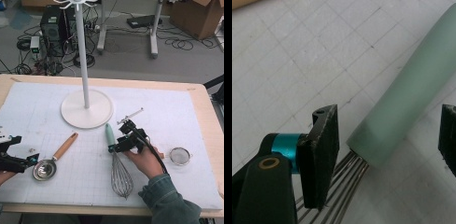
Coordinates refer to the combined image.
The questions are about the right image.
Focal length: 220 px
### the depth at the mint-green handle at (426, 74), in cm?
10.7 centimetres

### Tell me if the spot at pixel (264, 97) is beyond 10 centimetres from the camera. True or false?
True

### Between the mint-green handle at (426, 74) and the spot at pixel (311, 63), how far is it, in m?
0.085 metres

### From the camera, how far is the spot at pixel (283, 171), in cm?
6.3 centimetres

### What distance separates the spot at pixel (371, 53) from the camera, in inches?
5.7 inches

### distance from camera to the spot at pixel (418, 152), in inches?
4.6 inches

